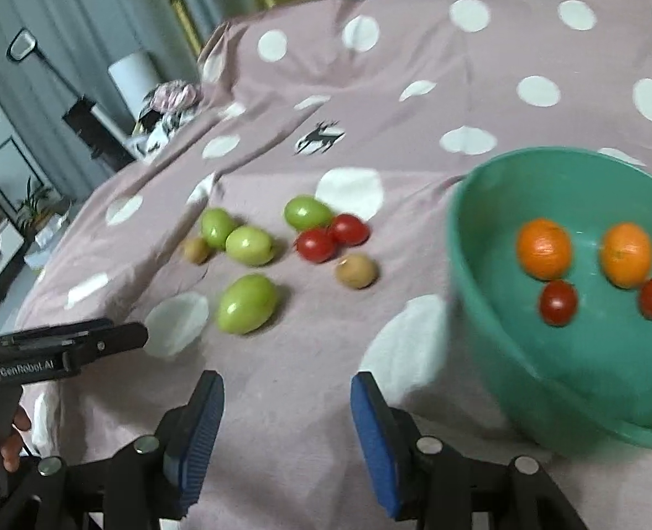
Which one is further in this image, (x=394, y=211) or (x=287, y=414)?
(x=394, y=211)

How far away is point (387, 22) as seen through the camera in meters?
0.486

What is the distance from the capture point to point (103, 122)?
1150 mm

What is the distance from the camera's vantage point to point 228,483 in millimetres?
135

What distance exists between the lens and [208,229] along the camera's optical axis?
0.316 m

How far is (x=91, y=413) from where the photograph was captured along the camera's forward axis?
0.193 metres

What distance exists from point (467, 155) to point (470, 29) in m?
0.304

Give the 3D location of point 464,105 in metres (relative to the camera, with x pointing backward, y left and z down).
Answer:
(-0.419, -0.200, -0.228)

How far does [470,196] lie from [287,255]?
16.8 centimetres

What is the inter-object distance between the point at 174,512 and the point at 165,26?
4.857ft

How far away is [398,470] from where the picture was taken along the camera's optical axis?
68 millimetres

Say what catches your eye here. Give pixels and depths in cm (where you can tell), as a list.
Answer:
- white roll [132,77]: 97.3 cm
- green bowl [564,375]

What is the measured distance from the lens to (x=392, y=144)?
0.392 meters

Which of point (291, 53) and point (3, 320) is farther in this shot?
point (3, 320)

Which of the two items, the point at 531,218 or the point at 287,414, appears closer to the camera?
the point at 287,414

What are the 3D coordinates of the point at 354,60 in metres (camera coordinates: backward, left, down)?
(-0.542, -0.061, -0.375)

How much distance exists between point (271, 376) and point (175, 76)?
137.1 cm

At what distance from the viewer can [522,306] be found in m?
0.197
